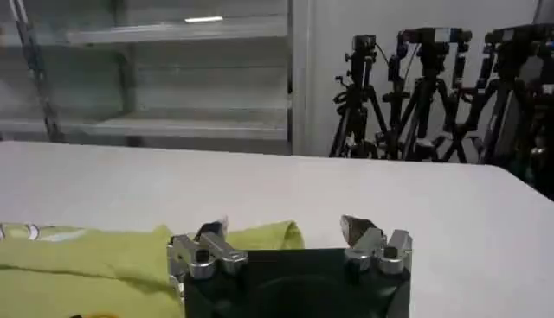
**I'd like the distance from the camera to the shirt at (277, 233).
[a] 0.531 m
[b] 0.887 m
[c] 0.317 m
[d] 1.484 m**
[c]

**The spot at pixel (134, 130) vs the spot at pixel (417, 296): is the first one nearer the camera?
[a] No
[b] Yes**
[a]

**the depth at the spot at pixel (84, 229)?
[a] 0.357 m
[b] 0.223 m**
[a]

**Which of the spot at pixel (428, 26) and the spot at pixel (497, 237) is at the greater distance from the camera?
[a] the spot at pixel (428, 26)
[b] the spot at pixel (497, 237)**
[a]

**What's the camera depth reading for the spot at pixel (289, 243)?
[a] 0.316 m
[b] 0.447 m**
[a]

